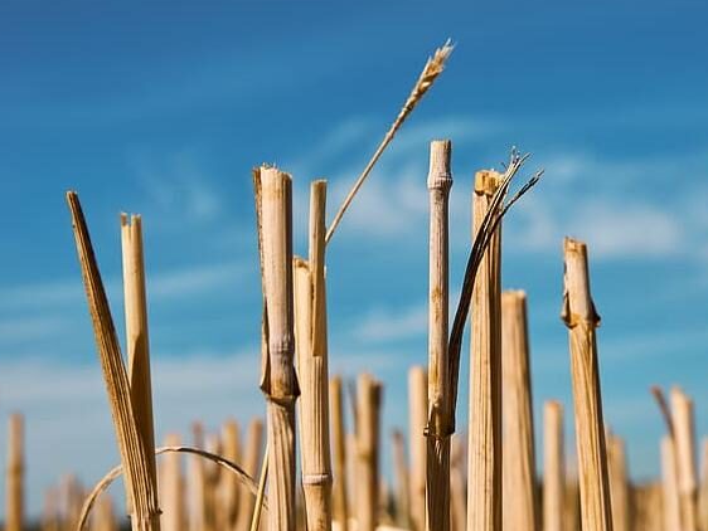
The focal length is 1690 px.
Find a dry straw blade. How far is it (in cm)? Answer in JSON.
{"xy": [398, 123], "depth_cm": 28.7}
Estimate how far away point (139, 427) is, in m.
0.30
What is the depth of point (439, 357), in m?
0.28
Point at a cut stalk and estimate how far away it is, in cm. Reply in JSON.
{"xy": [139, 339], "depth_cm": 30.7}
